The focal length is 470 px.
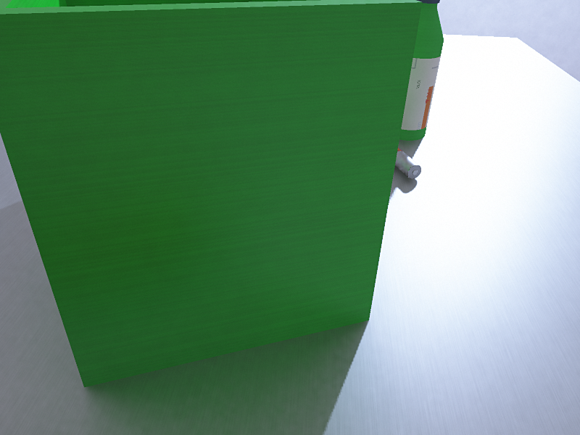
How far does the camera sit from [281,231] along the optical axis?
0.283m

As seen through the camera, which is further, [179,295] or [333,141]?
[179,295]

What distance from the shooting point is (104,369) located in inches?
11.68

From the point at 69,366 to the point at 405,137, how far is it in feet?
1.589

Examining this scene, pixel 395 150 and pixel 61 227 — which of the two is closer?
pixel 61 227

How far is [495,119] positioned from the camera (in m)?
0.707

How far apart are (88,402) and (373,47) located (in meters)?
0.264

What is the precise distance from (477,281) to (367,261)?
130 millimetres

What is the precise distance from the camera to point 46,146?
0.702ft

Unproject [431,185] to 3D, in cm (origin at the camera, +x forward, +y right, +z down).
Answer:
(53.2, 15.8, -3.5)

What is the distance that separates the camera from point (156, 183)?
241 millimetres

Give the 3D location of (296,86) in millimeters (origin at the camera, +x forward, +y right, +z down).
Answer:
(237, 3, -66)

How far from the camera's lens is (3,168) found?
1.764 ft

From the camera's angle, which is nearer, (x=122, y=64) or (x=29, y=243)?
(x=122, y=64)

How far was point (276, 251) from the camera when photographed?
29.0 cm

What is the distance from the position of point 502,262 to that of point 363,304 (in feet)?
0.514

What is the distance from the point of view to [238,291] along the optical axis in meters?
0.298
